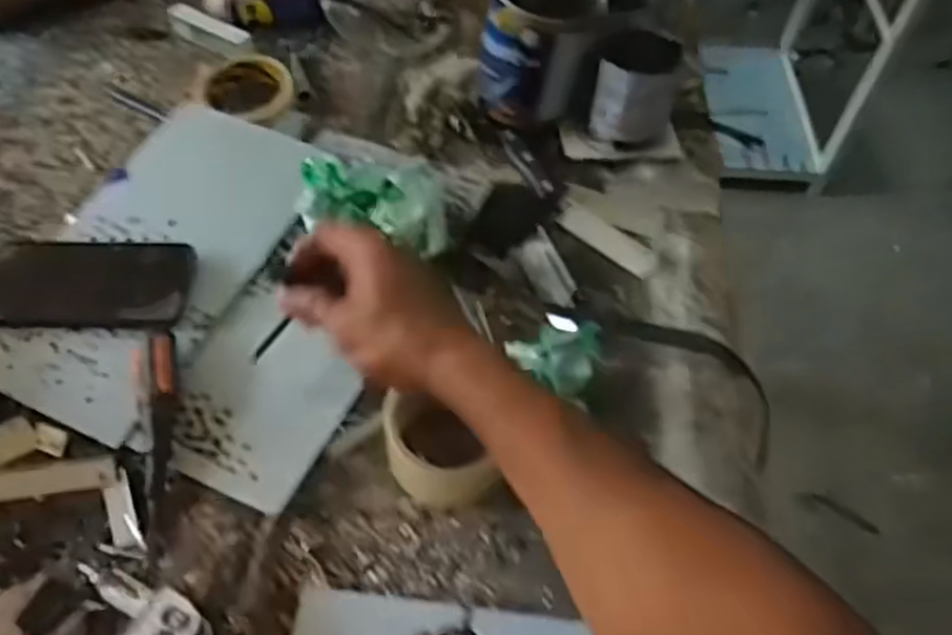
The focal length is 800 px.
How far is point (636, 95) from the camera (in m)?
0.692
